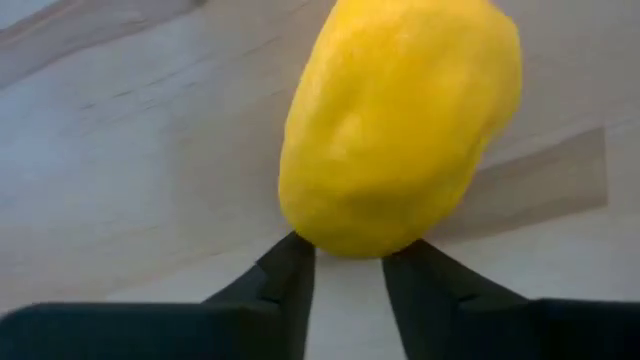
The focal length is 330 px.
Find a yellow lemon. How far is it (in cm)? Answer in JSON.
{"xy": [407, 96], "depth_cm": 6.7}
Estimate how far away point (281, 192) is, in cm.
8.4
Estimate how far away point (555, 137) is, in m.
0.108
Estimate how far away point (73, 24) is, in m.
0.088
